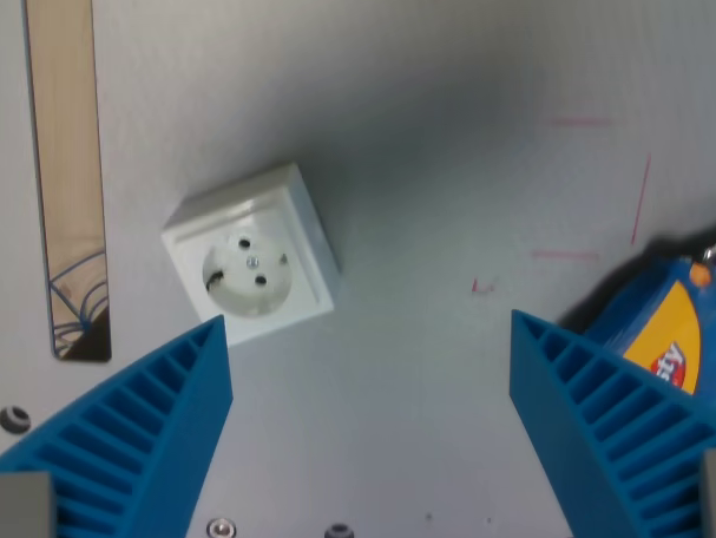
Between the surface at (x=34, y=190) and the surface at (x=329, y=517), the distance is 0.24 metres.
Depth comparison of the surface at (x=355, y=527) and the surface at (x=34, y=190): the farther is the surface at (x=355, y=527).
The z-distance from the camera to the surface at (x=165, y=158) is 0.35 metres.
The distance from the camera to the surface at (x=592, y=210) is 0.36 metres.
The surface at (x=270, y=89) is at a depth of 0.34 metres.
